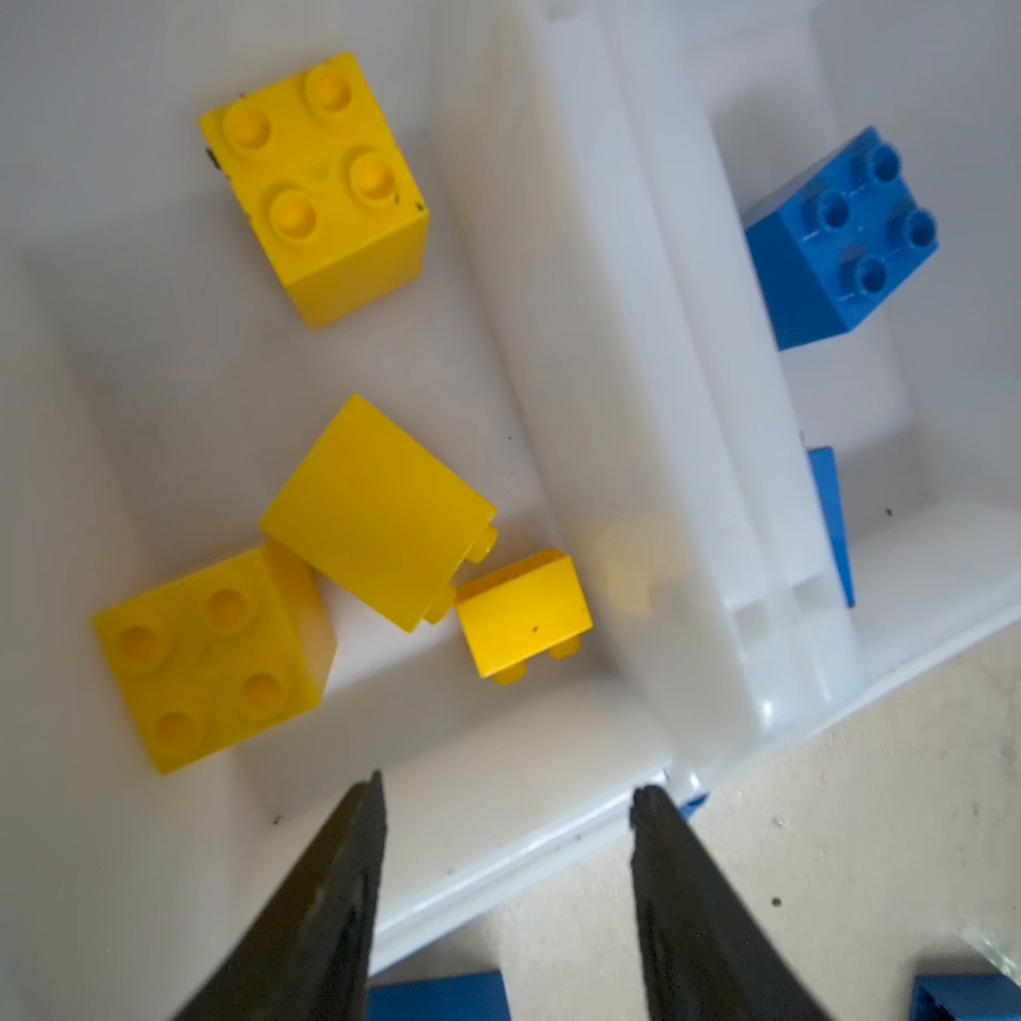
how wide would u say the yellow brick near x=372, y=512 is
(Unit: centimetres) ~3.7 centimetres.
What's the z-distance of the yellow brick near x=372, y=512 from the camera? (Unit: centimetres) ~11.7 centimetres.
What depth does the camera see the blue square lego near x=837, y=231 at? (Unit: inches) ~4.9 inches.
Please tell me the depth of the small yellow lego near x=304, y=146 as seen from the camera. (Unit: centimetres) ~10.4 centimetres.
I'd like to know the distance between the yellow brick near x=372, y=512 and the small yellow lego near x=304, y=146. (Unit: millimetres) ~64 millimetres.
